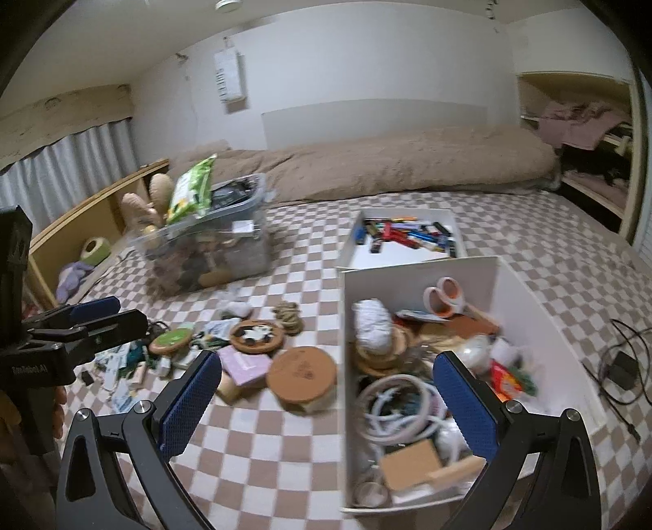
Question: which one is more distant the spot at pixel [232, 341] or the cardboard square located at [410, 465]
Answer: Between the spot at pixel [232, 341] and the cardboard square located at [410, 465], the greater distance from the camera belongs to the spot at pixel [232, 341].

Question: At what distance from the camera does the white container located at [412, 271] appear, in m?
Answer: The camera is separated from the white container located at [412, 271] by 0.365 metres.

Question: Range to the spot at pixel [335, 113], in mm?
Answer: Along the camera's viewing axis, the spot at pixel [335, 113] is 1010 millimetres out.

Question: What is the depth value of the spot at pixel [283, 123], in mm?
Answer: Along the camera's viewing axis, the spot at pixel [283, 123] is 1050 millimetres out.

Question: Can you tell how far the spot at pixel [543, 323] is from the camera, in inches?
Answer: Seen from the camera, the spot at pixel [543, 323] lies at a depth of 9.0 inches.

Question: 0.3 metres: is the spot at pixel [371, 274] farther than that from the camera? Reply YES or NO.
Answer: YES

